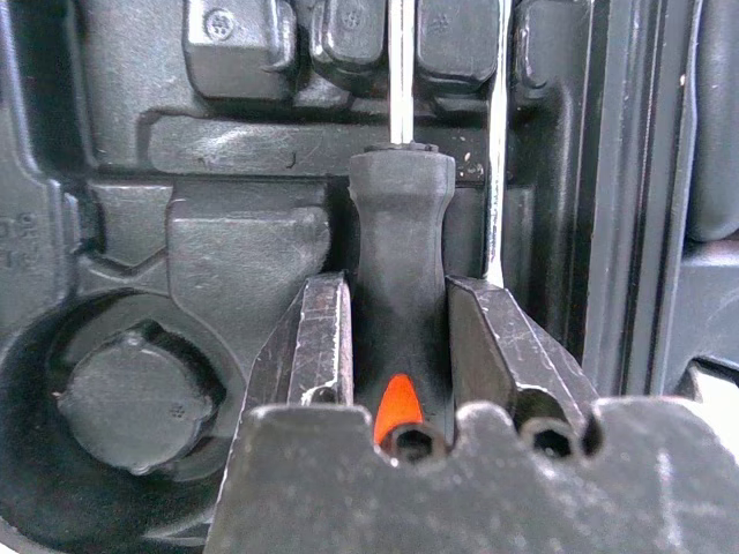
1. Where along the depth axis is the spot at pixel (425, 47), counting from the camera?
9.1 cm
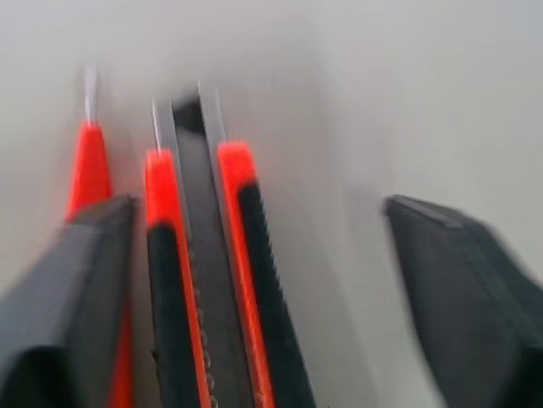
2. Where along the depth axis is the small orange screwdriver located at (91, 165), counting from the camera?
11.2 cm
